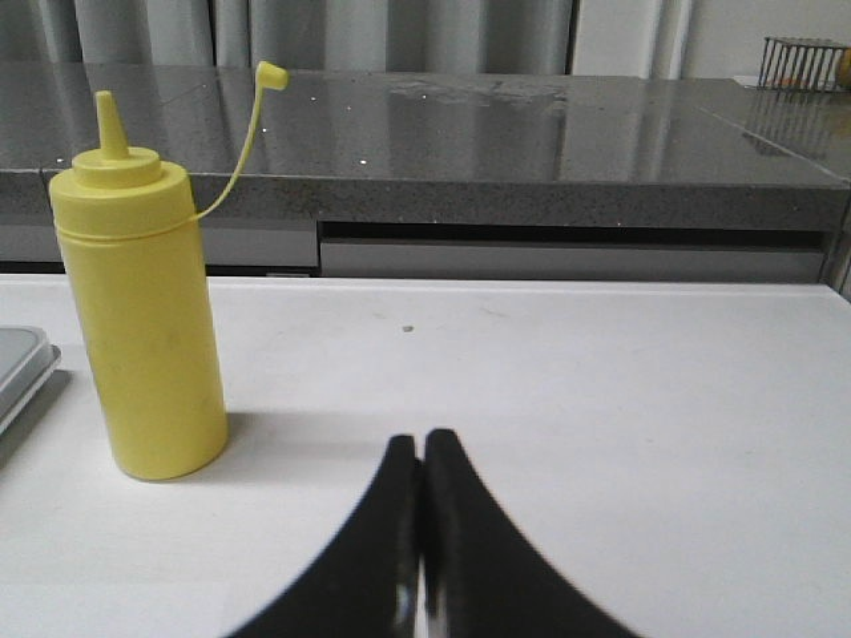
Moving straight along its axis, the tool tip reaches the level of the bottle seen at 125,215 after 0.188 metres.
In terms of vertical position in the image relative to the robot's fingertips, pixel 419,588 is further down.
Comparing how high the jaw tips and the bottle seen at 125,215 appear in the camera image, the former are lower.
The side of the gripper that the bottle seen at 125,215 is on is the left.
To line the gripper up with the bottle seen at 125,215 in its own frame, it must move 0.005 metres up.
